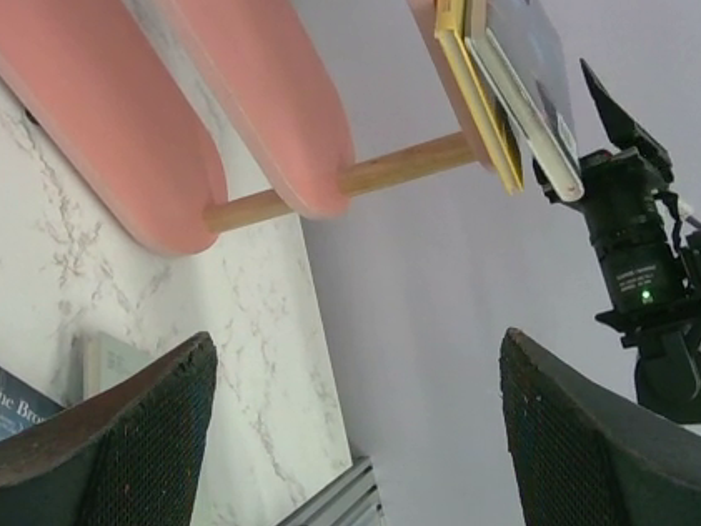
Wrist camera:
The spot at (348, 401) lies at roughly 38.8 inches from the camera.
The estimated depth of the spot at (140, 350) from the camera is 22.9 inches.
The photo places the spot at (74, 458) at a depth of 3.1 inches.
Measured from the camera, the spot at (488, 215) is 34.6 inches away.
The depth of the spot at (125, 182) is 24.0 inches.
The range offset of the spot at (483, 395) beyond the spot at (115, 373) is 14.6 inches.
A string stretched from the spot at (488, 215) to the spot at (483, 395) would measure 9.8 inches.
